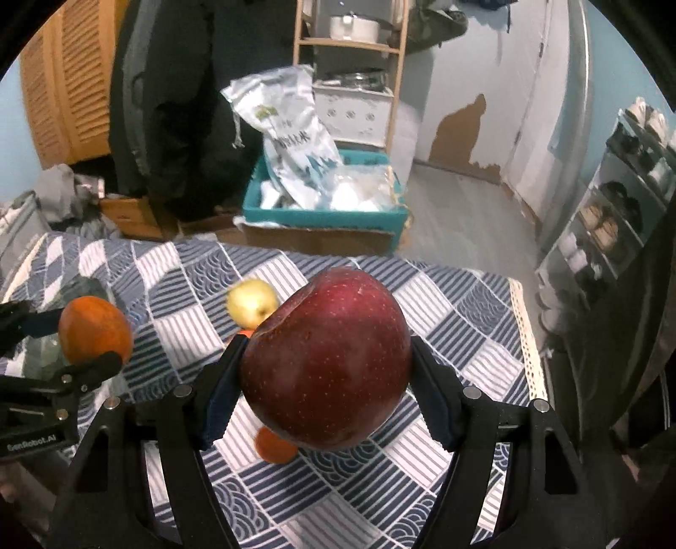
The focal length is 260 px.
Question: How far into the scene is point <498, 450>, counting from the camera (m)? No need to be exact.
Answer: 0.21 meters.

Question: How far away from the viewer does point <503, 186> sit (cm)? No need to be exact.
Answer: 143 centimeters.

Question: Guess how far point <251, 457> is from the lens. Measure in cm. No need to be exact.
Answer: 22 centimeters.

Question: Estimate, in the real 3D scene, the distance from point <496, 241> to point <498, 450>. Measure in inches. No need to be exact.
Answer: 44 inches.

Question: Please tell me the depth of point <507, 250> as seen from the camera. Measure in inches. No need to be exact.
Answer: 40 inches.

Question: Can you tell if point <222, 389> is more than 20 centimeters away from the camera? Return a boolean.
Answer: False

